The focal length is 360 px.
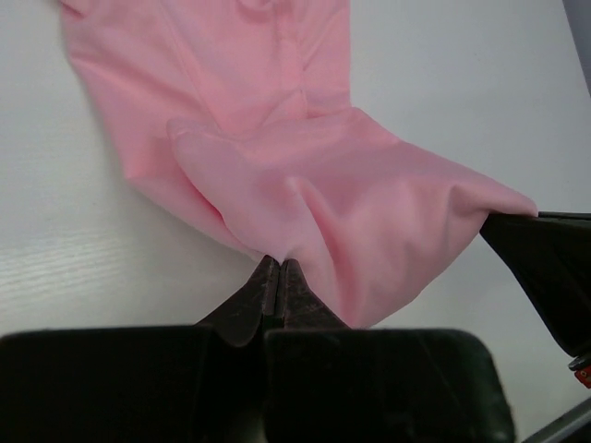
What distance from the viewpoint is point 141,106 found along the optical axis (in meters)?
0.264

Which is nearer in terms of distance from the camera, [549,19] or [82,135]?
[82,135]

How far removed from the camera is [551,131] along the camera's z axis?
1.571 feet

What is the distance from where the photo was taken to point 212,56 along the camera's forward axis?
0.291m

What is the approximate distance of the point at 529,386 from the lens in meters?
0.386

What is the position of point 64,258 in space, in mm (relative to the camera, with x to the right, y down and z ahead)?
(-155, 21, 237)

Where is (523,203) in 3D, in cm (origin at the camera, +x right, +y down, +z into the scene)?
(12.2, -1.3, 19.4)

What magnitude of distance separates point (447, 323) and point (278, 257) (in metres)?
0.271

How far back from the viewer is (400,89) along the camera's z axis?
1.249 feet

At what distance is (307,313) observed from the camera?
89 millimetres

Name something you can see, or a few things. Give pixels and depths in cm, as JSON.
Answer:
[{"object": "pink t-shirt", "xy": [304, 174], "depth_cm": 25.2}]

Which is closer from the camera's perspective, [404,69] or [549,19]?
[404,69]

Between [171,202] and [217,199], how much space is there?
0.152ft

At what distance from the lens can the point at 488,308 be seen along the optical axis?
1.245 feet

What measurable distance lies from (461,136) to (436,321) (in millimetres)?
209

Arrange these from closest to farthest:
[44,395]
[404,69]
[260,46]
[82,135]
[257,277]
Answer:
[44,395] < [257,277] < [82,135] < [260,46] < [404,69]

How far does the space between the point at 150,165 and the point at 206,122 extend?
55 mm

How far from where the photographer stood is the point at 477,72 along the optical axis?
0.437 m
